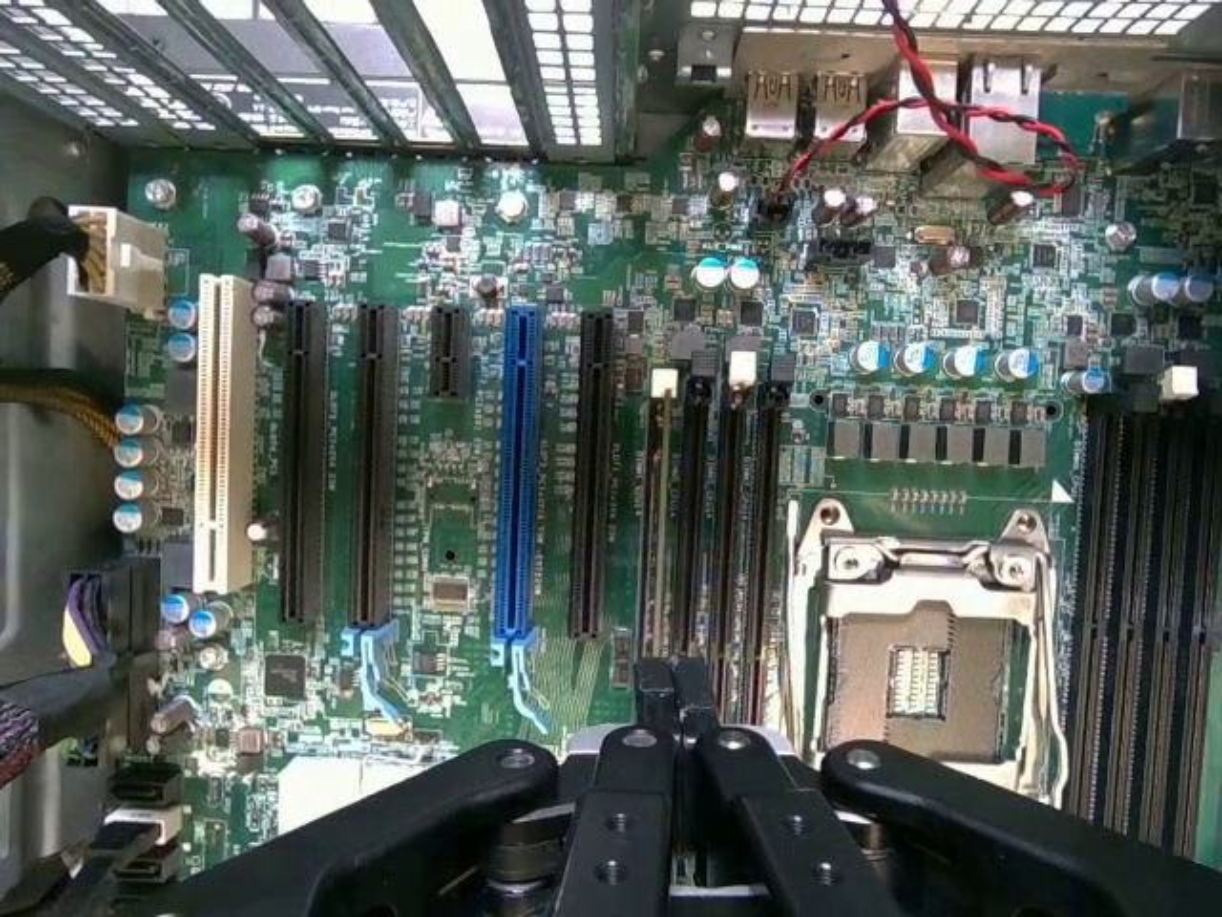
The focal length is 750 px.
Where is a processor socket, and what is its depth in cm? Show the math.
Location: (936, 640)
Opposite edges: (818, 656), (1050, 646)
Size in pixels = √((1050 - 818)² + (656 - 646)²) = 232 px
True size ≈ 6.7 cm
Distance from the camera = focal length · true size / size in pixels = 750 · 6.7 / 232 = 21.7 cm
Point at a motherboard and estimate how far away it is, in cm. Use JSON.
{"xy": [506, 430], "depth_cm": 20.4}
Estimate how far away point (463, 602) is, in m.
0.215
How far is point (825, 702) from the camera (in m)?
0.211
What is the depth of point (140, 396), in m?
0.212
